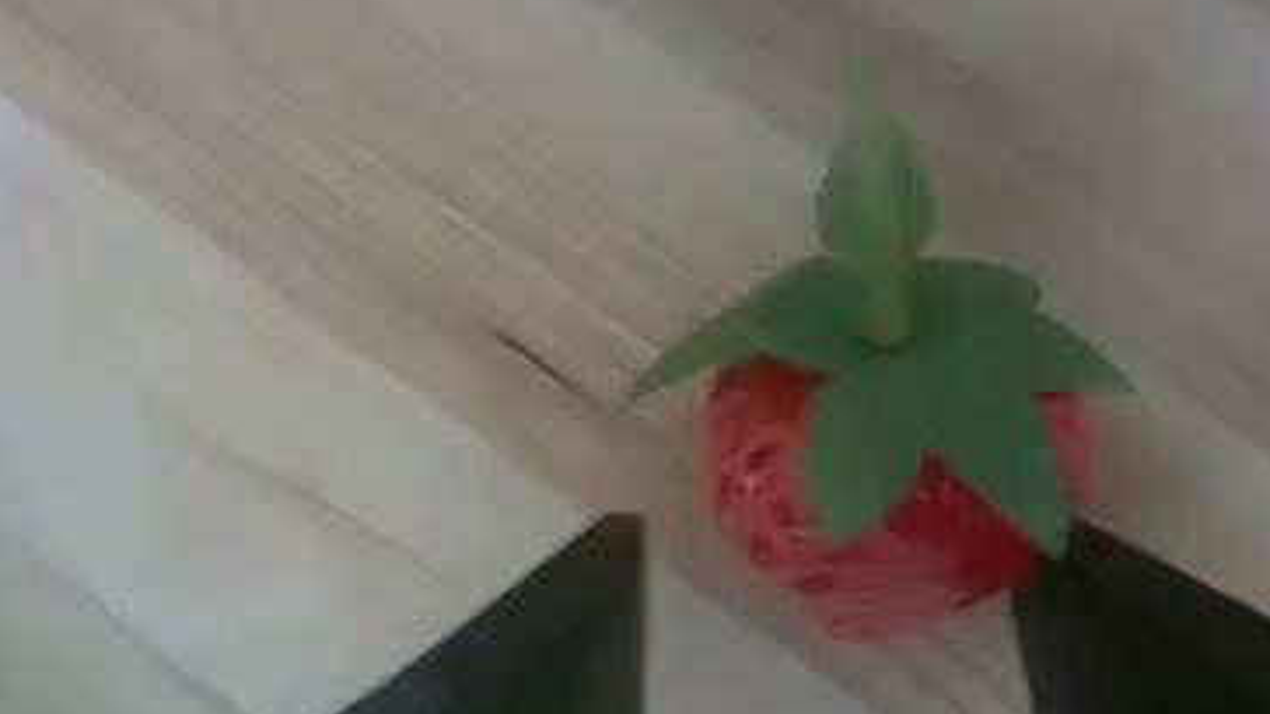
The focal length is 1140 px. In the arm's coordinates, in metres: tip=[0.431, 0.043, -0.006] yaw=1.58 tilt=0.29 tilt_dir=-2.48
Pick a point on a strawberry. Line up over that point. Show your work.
Strawberry: at (897, 407)
Spot straight below the gripper: (836, 550)
Gap right in the picture ~ 0.006 m
Gap up in the picture ~ 0.017 m
Picture right, in the arm's axes = (cos(yaw), sin(yaw)) = (cos(1.58), sin(1.58)) = (-0.009, 1.000)
Picture up, in the arm's axes = (-sin(yaw), cos(yaw)) = (-1.000, -0.009)
Move = gap right * picture right + gap up * picture up = 0.006 * (-0.009, 1.000) + 0.017 * (-1.000, -0.009) = (-0.017, 0.006) m
Goal = tip + move = (0.431, 0.043) + (-0.017, 0.006) = (0.414, 0.049) m
Length of the move = sqrt((-0.017)**2 + 0.006**2) = 0.018 m
Lined up to begin with (within 0.02 m)? 0.018 < 0.02, so yes
